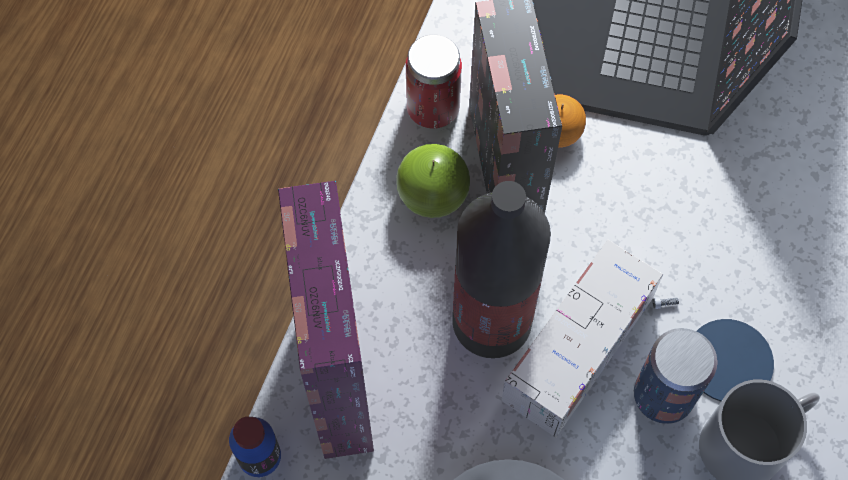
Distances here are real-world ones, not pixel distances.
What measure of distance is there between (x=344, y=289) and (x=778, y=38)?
550 mm

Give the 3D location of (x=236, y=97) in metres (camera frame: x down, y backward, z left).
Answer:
(-0.263, -2.370, 0.346)

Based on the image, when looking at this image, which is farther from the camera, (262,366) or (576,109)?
(262,366)

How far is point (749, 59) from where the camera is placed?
1417 mm

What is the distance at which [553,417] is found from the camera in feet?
4.31

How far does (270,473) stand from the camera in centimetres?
134.7

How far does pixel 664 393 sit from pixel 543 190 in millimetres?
263

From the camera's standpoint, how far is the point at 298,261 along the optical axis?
1.13 meters

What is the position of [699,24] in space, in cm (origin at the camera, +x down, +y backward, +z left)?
(-26.2, -156.2, -33.4)

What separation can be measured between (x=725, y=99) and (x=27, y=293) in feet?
4.24

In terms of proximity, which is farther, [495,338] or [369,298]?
[369,298]

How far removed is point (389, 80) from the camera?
2385 millimetres

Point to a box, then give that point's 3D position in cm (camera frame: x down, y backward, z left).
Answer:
[325, 318], at (6.8, -110.6, 8.5)

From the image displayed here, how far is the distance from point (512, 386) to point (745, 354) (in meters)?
0.27

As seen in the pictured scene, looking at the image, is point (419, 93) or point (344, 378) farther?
point (419, 93)

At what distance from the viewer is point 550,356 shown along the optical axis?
4.358 feet

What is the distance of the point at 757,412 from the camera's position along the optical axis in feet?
4.47

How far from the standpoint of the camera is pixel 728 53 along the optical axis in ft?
4.95
